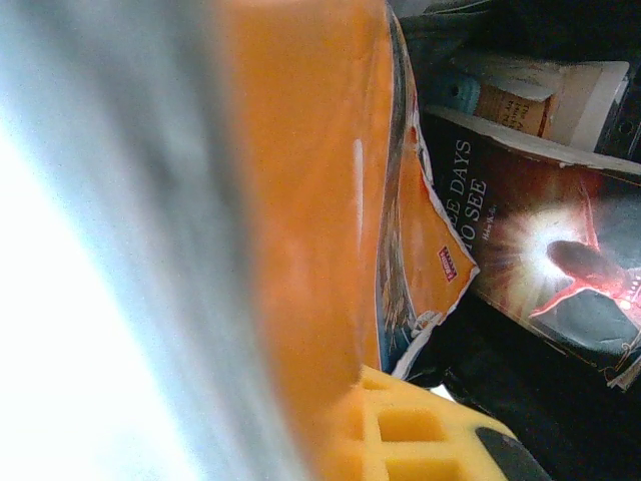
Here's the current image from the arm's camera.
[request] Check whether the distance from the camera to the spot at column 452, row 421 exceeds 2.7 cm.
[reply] yep
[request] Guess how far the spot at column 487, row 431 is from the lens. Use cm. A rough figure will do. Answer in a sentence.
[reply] The spot at column 487, row 431 appears at a camera distance of 6 cm.
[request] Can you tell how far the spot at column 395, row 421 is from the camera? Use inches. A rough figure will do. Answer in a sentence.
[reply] Along the camera's viewing axis, the spot at column 395, row 421 is 3 in out.
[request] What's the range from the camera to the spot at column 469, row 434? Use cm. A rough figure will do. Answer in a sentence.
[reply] The distance between the lens and the spot at column 469, row 434 is 6 cm.
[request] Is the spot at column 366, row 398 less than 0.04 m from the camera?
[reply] nope
